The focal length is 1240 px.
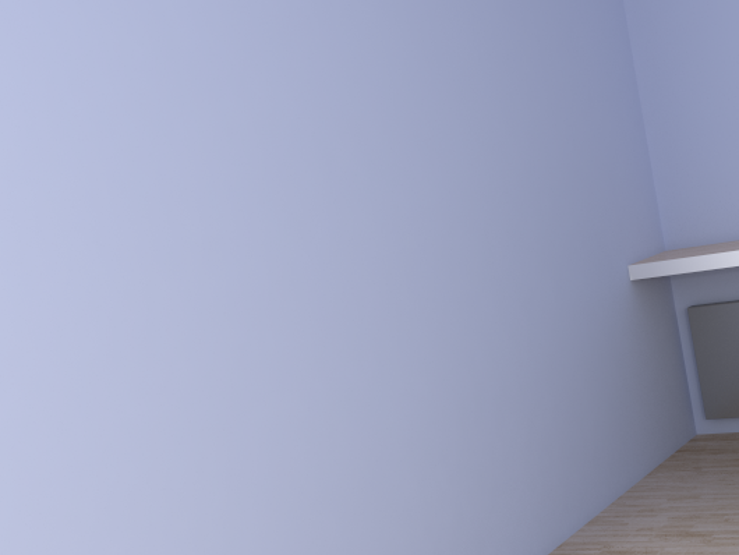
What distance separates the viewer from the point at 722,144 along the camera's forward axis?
5.29 metres

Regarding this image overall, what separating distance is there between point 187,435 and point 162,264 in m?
0.40

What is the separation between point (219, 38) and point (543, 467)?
197 cm

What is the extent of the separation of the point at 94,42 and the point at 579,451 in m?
2.53

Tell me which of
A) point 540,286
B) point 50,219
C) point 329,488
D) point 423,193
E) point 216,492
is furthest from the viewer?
point 540,286

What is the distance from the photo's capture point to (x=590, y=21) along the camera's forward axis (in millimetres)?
5097

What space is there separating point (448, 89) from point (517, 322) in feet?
2.72

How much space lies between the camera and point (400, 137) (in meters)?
3.75

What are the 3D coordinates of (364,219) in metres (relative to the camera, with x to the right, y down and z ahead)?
(-0.01, -0.16, 3.53)

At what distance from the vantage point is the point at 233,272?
3.02 m

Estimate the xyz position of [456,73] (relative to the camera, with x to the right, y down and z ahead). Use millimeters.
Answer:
(286, -671, 4091)

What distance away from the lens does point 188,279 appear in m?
2.89

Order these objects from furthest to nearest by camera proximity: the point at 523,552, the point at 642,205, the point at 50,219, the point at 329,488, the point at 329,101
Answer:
the point at 642,205 → the point at 523,552 → the point at 329,101 → the point at 329,488 → the point at 50,219

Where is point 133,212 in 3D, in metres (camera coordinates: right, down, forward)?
(-0.53, -0.14, 2.76)

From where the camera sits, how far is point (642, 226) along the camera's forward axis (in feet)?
17.4

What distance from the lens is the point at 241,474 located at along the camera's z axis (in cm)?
295

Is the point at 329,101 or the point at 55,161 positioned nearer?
the point at 55,161

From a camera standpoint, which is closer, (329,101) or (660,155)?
(329,101)

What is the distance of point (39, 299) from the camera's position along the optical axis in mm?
2508

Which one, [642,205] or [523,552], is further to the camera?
[642,205]

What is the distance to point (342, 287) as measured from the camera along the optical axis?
340cm

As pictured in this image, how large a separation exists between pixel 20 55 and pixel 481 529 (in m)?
2.10

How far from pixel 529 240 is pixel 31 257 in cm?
226
